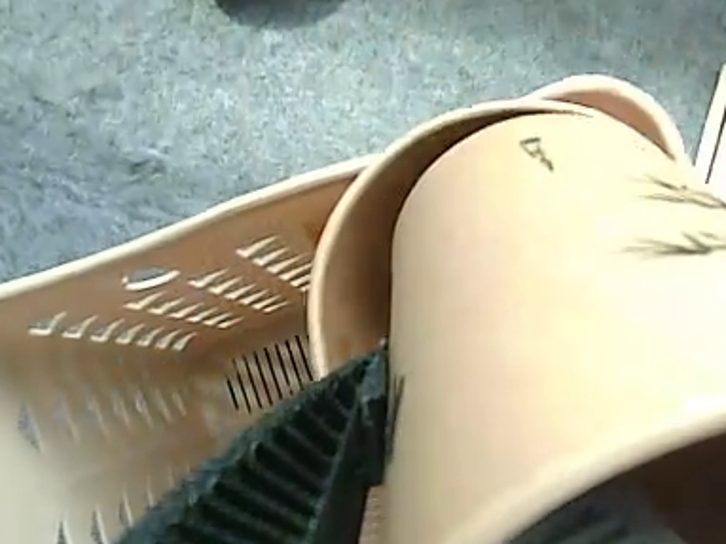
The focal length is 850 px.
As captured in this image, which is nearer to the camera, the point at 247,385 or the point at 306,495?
the point at 306,495

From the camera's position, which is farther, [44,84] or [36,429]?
[44,84]

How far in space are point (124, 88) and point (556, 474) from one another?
30.0 cm

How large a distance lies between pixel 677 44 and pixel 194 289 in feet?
0.67

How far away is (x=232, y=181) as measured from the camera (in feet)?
1.08

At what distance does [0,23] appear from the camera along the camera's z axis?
1.145 feet

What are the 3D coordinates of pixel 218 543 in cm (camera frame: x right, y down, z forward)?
(-1.5, 2.9, 9.4)

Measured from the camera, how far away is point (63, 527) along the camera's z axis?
19.8cm

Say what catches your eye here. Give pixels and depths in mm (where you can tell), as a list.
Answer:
- cup (632, 340)
- basket (46, 359): 216 mm

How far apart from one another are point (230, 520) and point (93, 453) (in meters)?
0.14

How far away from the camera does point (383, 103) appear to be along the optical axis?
325 millimetres

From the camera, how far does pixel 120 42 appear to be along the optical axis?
1.121 feet

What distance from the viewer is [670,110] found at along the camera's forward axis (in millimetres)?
312

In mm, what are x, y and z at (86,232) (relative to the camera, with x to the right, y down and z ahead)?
(-104, -15, 334)

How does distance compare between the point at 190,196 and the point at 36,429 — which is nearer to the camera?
the point at 36,429

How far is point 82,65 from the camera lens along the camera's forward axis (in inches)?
13.49

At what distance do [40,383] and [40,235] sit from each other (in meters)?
0.14

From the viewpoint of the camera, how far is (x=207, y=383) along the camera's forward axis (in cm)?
31.1
